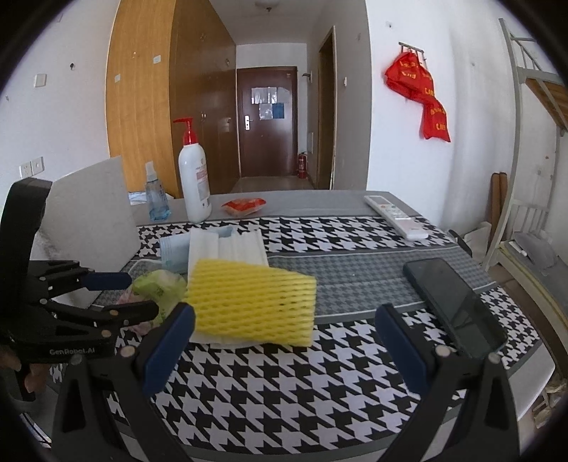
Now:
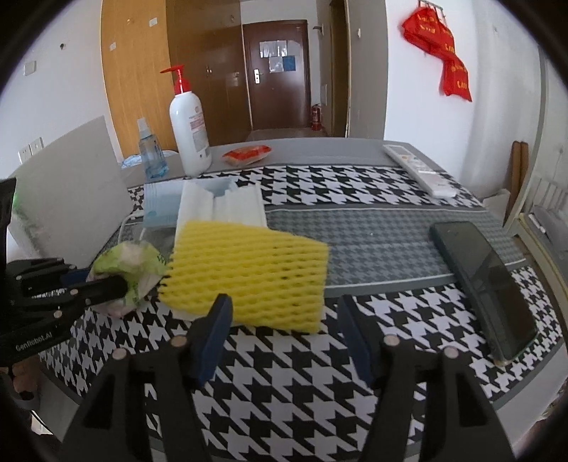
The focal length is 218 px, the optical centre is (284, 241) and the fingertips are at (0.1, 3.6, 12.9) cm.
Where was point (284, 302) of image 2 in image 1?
[282, 322]
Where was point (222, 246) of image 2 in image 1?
[230, 280]
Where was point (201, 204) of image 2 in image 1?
[208, 248]
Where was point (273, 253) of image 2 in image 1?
[272, 285]
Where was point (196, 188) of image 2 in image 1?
[202, 233]
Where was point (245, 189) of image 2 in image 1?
[247, 235]
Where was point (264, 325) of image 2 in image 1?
[268, 342]
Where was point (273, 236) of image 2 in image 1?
[272, 272]
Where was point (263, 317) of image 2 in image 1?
[266, 334]
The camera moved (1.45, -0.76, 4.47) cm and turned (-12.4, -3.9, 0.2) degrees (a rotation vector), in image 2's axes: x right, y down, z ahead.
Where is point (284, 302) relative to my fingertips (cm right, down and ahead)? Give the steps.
In image 1: (282, 322)
Lens distortion: too large to triangulate
Depth by eye ~ 13.4 cm
Right of the camera = (x - centre x) * depth / focal length = (284 - 284) * 13.4 / 218 = 0.0 cm
Down from the camera = (y - centre y) * depth / focal length = (302 - 241) * 13.4 / 218 = 3.7 cm
From the fingertips = (right, down, depth) - fingertips = (0.0, 3.7, 13.4) - (0.1, 3.6, 12.9) = (-0.1, 0.1, 0.5) cm
Between the fingers? yes
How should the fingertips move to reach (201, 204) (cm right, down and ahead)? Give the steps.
In image 1: (208, 248)
Lens distortion: too large to triangulate
Depth by eye ~ 18.0 cm
Right of the camera ~ -7.3 cm
Down from the camera ~ -3.3 cm
From the fingertips = (right, down, depth) - fingertips = (-7.3, -3.3, 18.0) - (0.1, 3.6, 12.9) = (-7.4, -6.9, 5.1) cm
Between the fingers? no
